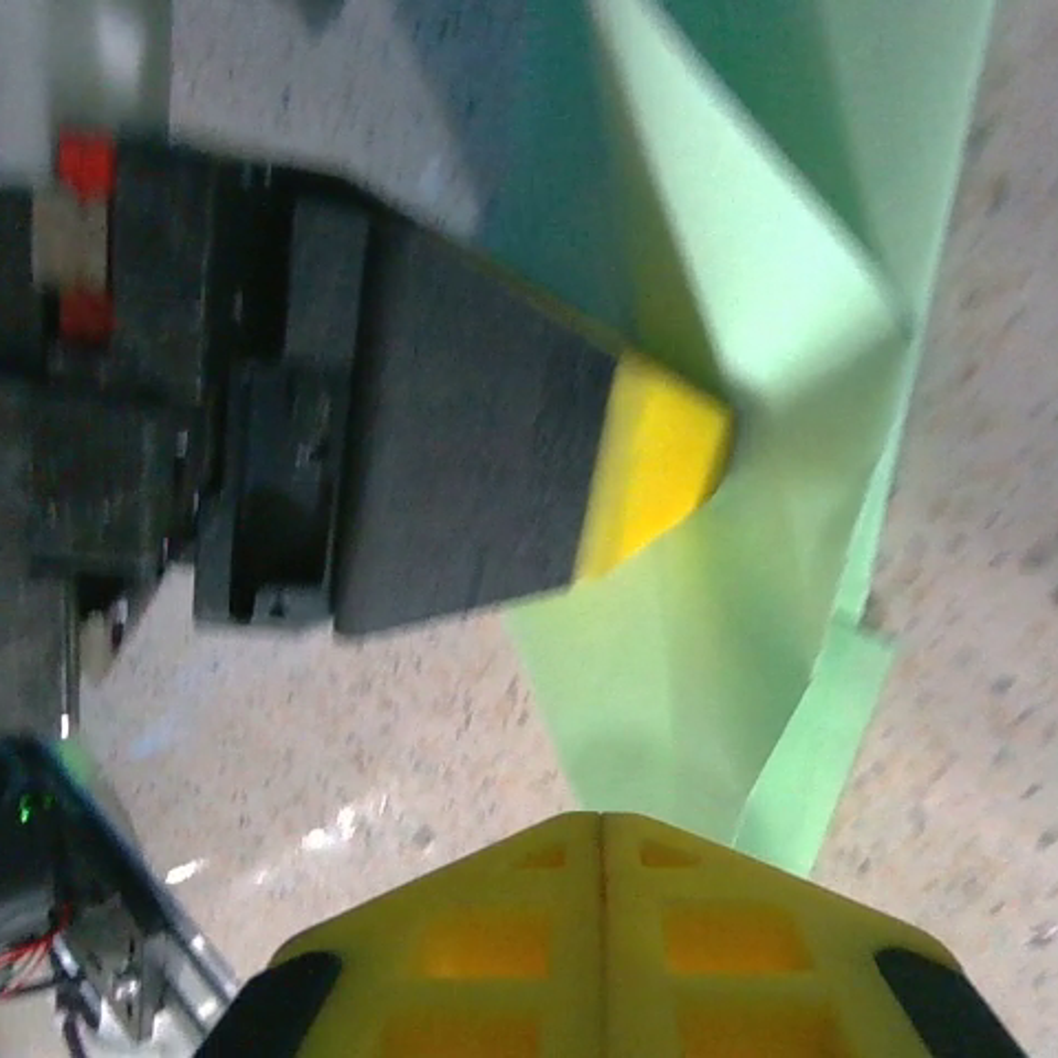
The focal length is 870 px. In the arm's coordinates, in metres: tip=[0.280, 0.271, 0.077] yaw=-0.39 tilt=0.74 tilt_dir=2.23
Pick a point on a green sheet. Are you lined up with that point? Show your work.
Green sheet: pixel (732, 175)
Where the gripper would land if it went straight down: (855, 703)
Gap right in the image ≈ -0.023 m
Gap up in the image ≈ 0.089 m
Image right, in the arm's axes = (cos(yaw), sin(yaw)) = (cos(-0.39), sin(-0.39)) = (0.925, -0.380)
Image up, in the arm's axes = (-sin(yaw), cos(yaw)) = (0.380, 0.925)
Move = gap right × image right + gap up × image up = -0.023 × (0.925, -0.380) + 0.089 × (0.380, 0.925) = (0.013, 0.091) m
Target = tip + move = (0.280, 0.271) + (0.013, 0.091) = (0.293, 0.362) m
Distance to move = √(0.013² + 0.091²) = 0.092 m
Lined up (within 0.02 m)? 0.092 ≥ 0.02, so no
